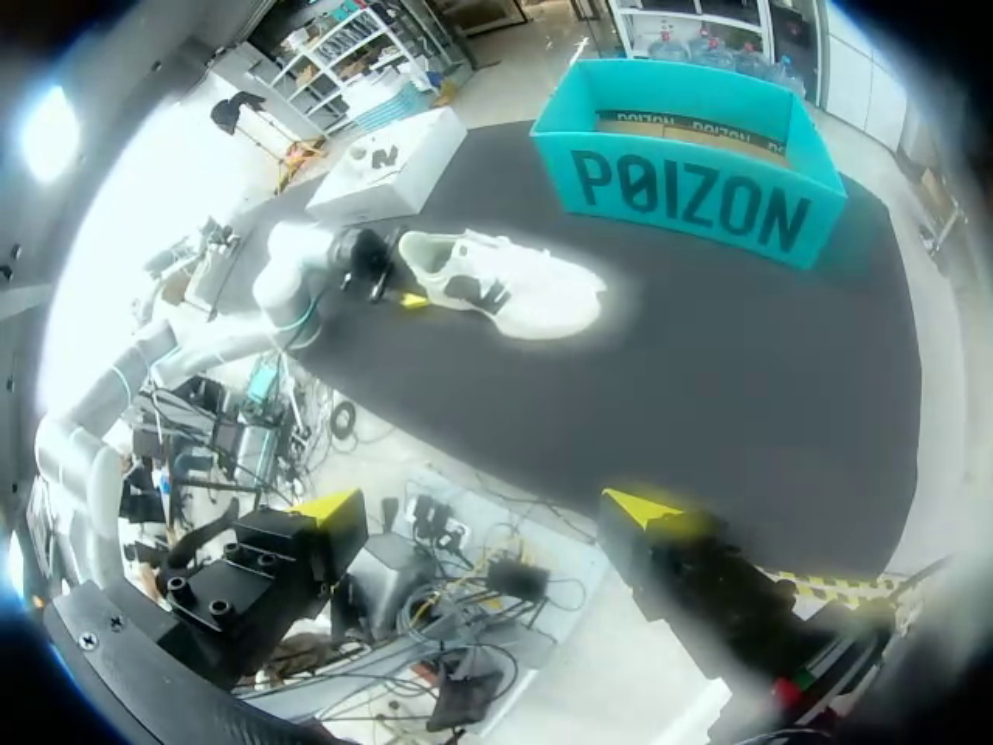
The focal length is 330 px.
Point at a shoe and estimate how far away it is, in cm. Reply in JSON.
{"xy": [539, 295], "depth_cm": 36.6}
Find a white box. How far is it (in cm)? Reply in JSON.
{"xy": [357, 193], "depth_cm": 58.8}
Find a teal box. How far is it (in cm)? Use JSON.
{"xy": [733, 197], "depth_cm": 25.9}
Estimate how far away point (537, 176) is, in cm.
51.2
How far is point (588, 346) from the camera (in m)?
0.393
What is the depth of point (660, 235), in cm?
38.5
